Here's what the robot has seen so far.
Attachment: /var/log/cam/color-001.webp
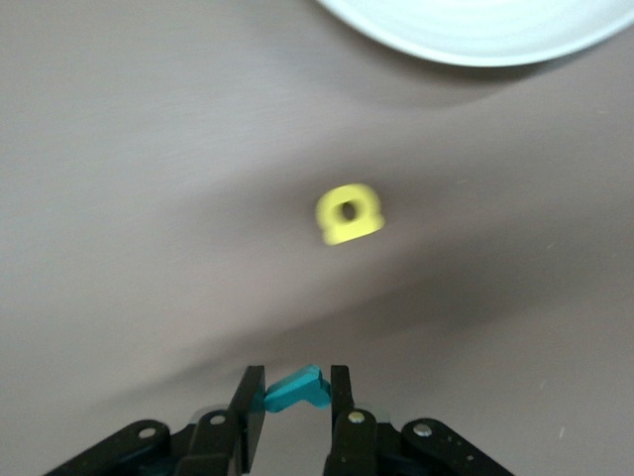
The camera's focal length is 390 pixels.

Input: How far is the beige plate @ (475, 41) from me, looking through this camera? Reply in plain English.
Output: The beige plate @ (475, 41) appears at a camera distance of 15.6 centimeters.
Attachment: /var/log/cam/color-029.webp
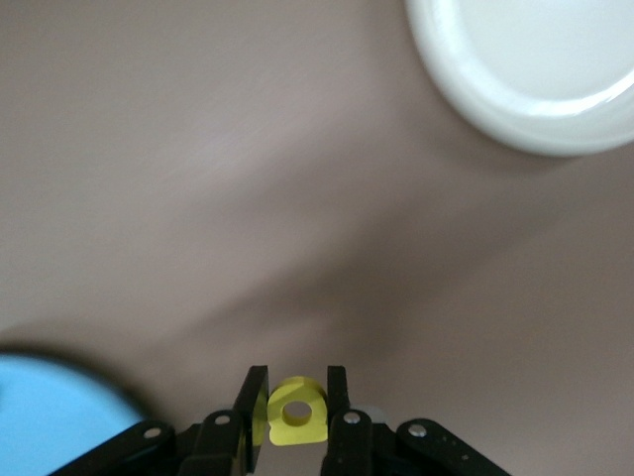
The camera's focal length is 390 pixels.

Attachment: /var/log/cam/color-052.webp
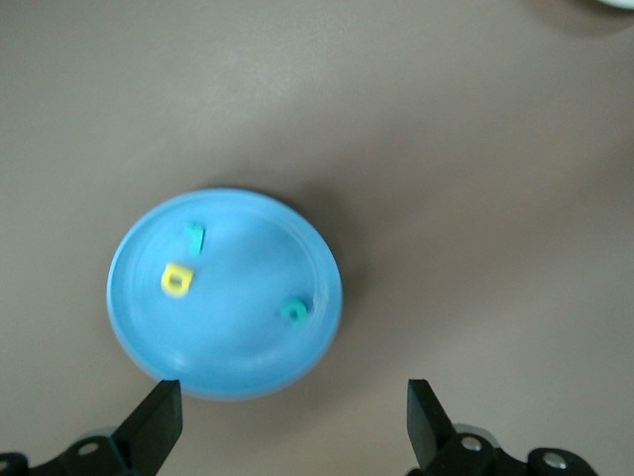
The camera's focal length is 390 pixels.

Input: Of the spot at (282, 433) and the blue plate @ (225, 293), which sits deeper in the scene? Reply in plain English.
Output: Seen from the camera, of the spot at (282, 433) and the blue plate @ (225, 293) the further one is the spot at (282, 433).
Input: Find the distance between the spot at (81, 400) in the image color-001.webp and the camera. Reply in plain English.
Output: The distance between the lens and the spot at (81, 400) in the image color-001.webp is 20.1 centimeters.
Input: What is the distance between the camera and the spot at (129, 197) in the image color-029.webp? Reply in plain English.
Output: The spot at (129, 197) in the image color-029.webp has a depth from the camera of 23.6 centimeters.
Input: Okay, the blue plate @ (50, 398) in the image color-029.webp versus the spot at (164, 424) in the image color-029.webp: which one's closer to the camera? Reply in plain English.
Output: In the depth comparison of the blue plate @ (50, 398) in the image color-029.webp and the spot at (164, 424) in the image color-029.webp, the closer one is the spot at (164, 424) in the image color-029.webp.
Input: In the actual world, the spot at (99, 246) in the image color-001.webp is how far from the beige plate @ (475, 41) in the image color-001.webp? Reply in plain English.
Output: The beige plate @ (475, 41) in the image color-001.webp lies at a distance from the spot at (99, 246) in the image color-001.webp of about 19.2 centimeters.
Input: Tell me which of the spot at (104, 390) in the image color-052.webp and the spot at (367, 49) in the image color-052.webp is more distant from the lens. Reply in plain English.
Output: Comparing how far the spot at (104, 390) in the image color-052.webp and the spot at (367, 49) in the image color-052.webp are from the camera, the farther is the spot at (104, 390) in the image color-052.webp.
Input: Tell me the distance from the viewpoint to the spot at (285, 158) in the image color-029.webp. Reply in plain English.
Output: From where the picture was taken, the spot at (285, 158) in the image color-029.webp is about 23.7 centimeters away.
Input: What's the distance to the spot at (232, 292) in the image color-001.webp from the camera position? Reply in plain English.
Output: Seen from the camera, the spot at (232, 292) in the image color-001.webp lies at a depth of 19.1 centimeters.
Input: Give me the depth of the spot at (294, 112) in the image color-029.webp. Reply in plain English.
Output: The depth of the spot at (294, 112) in the image color-029.webp is 23.1 centimeters.
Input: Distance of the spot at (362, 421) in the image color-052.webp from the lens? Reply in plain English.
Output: The distance between the lens and the spot at (362, 421) in the image color-052.webp is 41.6 centimeters.
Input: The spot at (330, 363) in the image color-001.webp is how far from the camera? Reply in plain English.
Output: The distance between the lens and the spot at (330, 363) in the image color-001.webp is 20.2 centimeters.
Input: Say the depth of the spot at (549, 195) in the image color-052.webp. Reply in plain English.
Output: The spot at (549, 195) in the image color-052.webp lies at roughly 36.6 centimeters from the camera.
